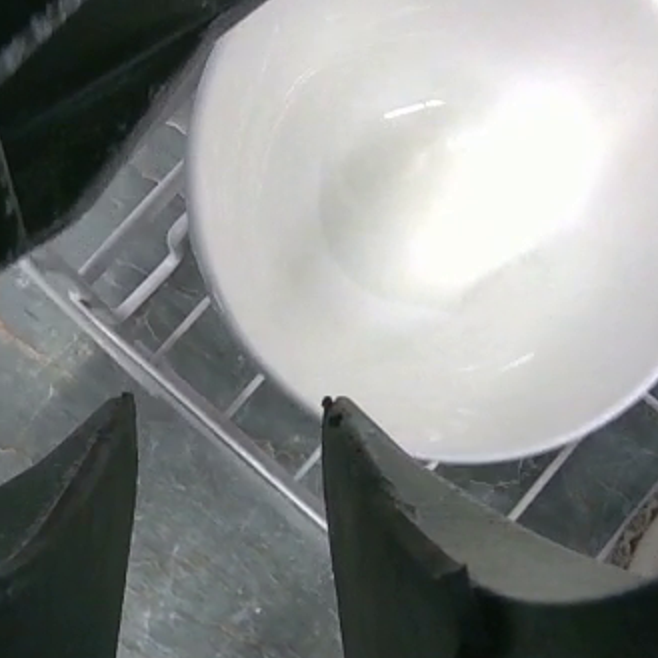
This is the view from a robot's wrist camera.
how far ahead along the gripper direction is the dish rack at (x=579, y=493)
Report lengths in cm. Tell me briefly.
Roughly 4.1 cm ahead of the tips.
For alignment with the dish rack at (x=579, y=493), would you move the gripper left or right? Tell me briefly.
Right, I think.
how far left or right do the fingers have to go to be in line with the white bowl at (x=463, y=163)
Report lengths in cm. Tell me briefly.
5.8 cm to the right to line up with the white bowl at (x=463, y=163).
